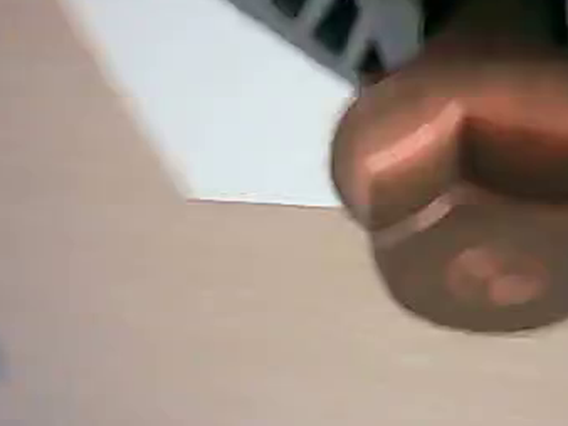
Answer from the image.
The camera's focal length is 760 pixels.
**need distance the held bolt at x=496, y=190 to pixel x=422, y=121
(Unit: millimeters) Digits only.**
11

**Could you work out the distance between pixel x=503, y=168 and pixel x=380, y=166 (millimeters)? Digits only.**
13

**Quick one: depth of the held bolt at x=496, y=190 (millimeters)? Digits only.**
78

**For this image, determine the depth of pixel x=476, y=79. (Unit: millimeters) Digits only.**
82

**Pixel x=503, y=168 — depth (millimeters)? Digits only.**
79

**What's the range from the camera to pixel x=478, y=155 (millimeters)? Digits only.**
79

